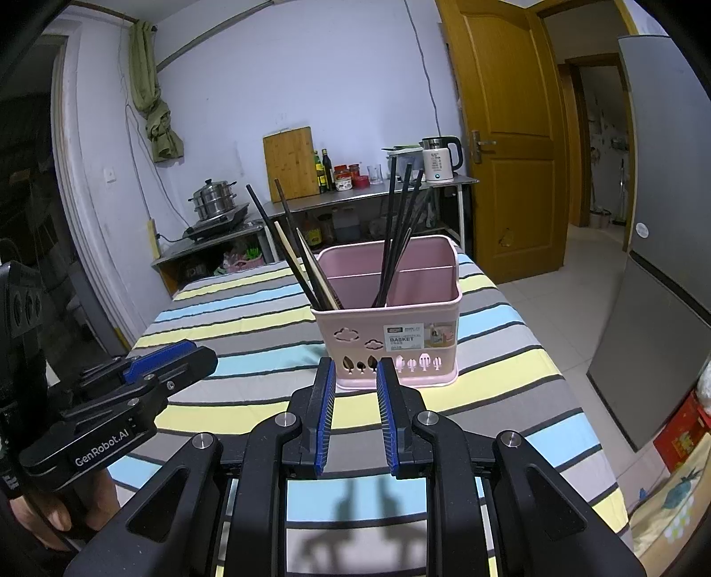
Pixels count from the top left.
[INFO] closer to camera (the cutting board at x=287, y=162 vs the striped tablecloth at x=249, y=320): the striped tablecloth
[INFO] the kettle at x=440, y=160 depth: 1165mm
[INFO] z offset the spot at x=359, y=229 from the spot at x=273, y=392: 1327mm
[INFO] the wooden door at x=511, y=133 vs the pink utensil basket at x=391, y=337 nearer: the pink utensil basket
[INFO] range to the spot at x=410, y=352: 273mm
